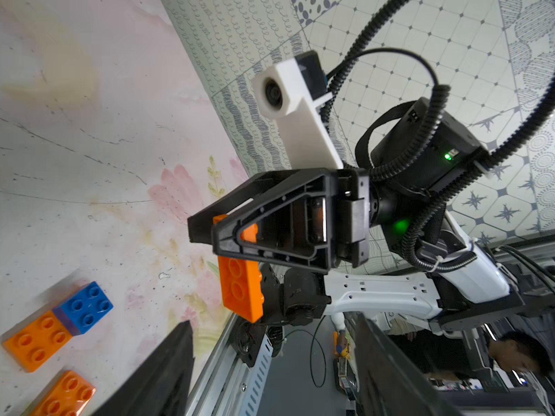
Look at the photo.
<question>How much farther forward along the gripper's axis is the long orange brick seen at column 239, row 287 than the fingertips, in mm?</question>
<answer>~56 millimeters</answer>
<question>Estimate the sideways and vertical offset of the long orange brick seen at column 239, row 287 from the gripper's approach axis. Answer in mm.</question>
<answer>Left: 24 millimeters, then down: 33 millimeters</answer>
